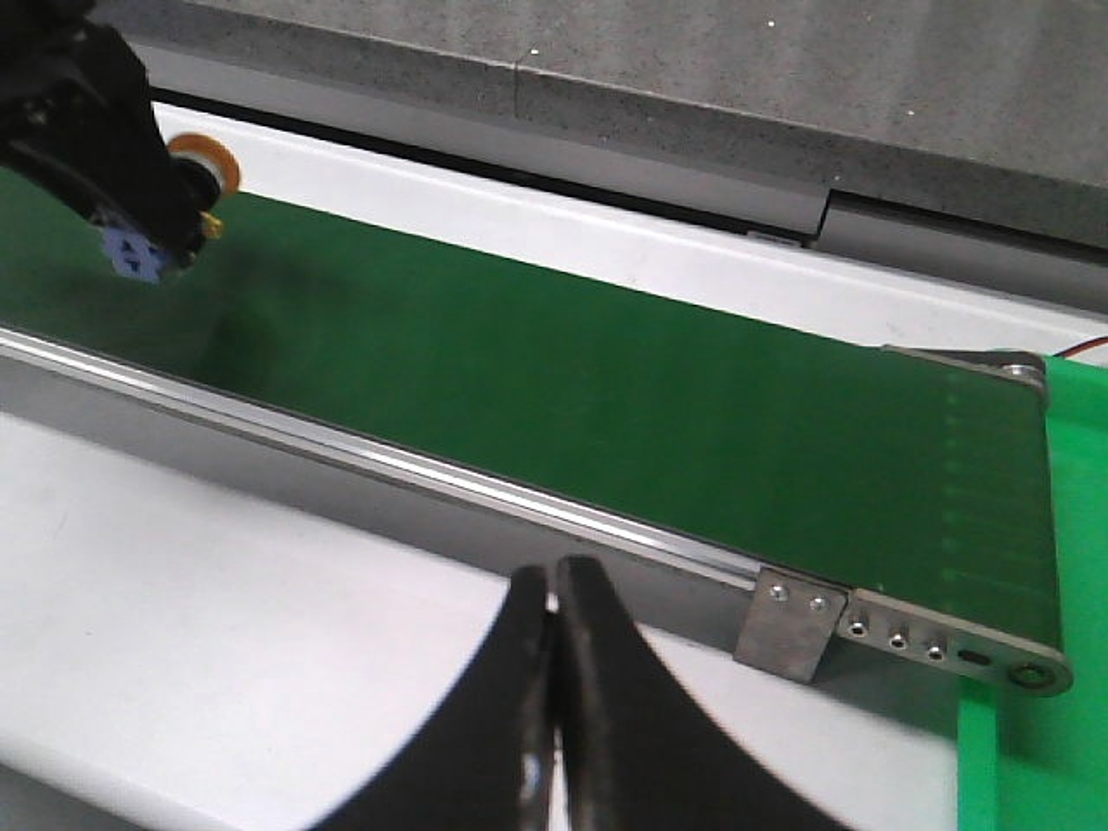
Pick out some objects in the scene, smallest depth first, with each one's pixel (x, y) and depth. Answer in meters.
1. green mat: [1027, 764]; 0.348 m
2. green conveyor belt: [927, 483]; 0.365 m

